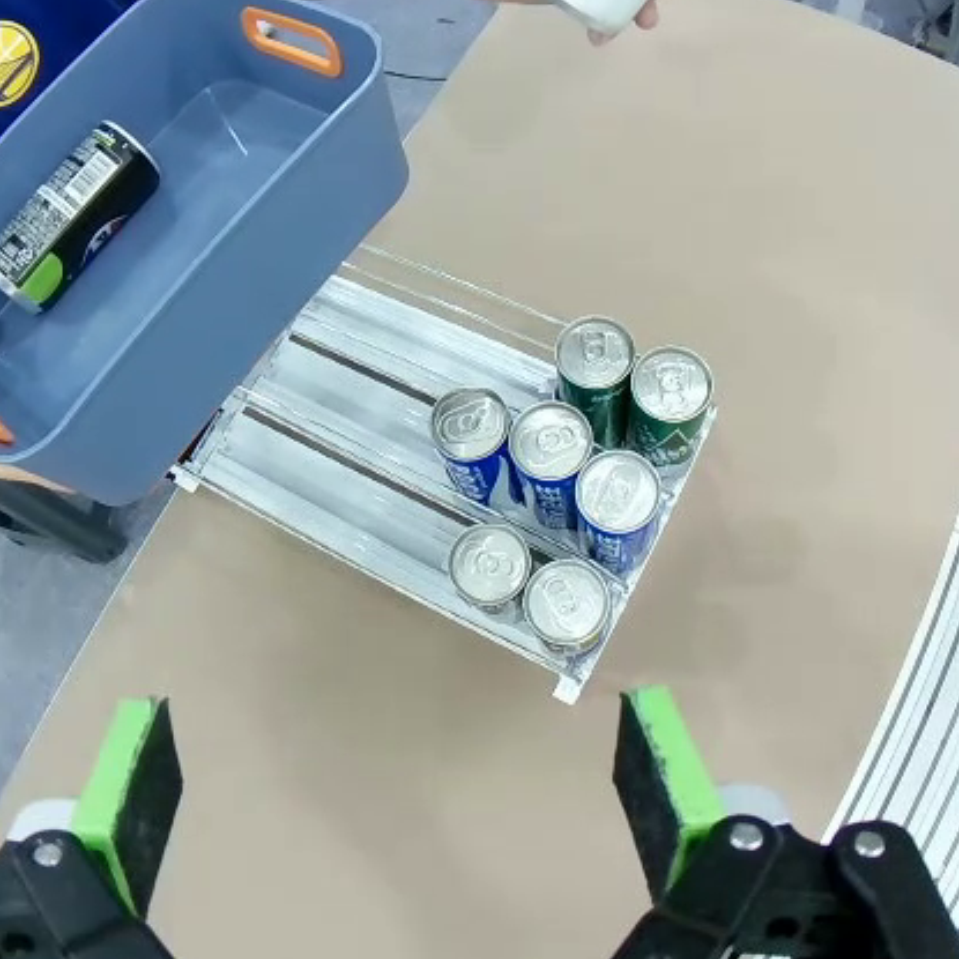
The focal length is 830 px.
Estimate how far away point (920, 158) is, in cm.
65.8
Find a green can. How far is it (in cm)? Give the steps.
Position in the image: (592, 350)
Edges: (559, 377), (628, 385)
Apparent size = √((628 − 559)² + (385 − 377)²) = 69 px
Real size ≈ 4.4 cm
Depth = focal length × real size / apparent size = 830 × 4.4 / 69 = 52.9 cm
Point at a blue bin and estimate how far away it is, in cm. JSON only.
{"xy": [269, 130], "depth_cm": 48.7}
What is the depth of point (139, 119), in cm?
48.5
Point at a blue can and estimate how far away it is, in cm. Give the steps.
Position in the image: (618, 488)
Edges: (581, 514), (659, 514)
Apparent size = 659 − 581 = 78 px
Real size ≈ 4.7 cm
Depth = focal length × real size / apparent size = 830 × 4.7 / 78 = 50.0 cm
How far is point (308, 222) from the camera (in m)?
0.395
